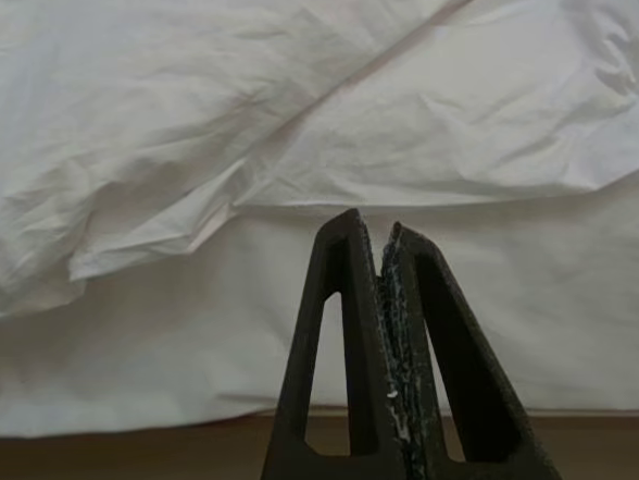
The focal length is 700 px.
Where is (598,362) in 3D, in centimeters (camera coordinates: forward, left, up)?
(56.4, -22.6, -10.1)

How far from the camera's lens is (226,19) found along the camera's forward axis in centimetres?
45.4

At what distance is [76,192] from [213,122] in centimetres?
9.5

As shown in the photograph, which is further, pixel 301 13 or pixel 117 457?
pixel 117 457

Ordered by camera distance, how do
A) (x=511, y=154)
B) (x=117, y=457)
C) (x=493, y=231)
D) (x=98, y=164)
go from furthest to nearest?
(x=117, y=457)
(x=493, y=231)
(x=511, y=154)
(x=98, y=164)

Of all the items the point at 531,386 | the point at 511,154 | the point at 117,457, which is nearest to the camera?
the point at 511,154

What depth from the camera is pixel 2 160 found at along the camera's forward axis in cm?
45.5

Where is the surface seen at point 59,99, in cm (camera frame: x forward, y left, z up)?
(45.6, 16.7, 8.9)

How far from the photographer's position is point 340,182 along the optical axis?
0.496 m

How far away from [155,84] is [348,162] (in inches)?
5.41

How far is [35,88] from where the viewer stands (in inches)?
18.35

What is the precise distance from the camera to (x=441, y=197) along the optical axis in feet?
1.603

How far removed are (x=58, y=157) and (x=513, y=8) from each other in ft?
1.123

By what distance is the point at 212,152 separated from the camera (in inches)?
18.23

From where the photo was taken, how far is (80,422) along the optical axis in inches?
23.13

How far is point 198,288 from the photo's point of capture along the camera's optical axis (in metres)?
0.551

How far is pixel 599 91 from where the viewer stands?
487 millimetres

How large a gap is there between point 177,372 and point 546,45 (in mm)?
379

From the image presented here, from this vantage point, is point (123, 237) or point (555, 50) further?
point (555, 50)

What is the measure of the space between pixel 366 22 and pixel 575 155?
16.8 centimetres

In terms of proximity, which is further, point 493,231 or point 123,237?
point 493,231

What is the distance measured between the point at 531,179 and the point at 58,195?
309 millimetres

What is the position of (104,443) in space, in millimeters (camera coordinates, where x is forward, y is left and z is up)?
(736, 228, -216)
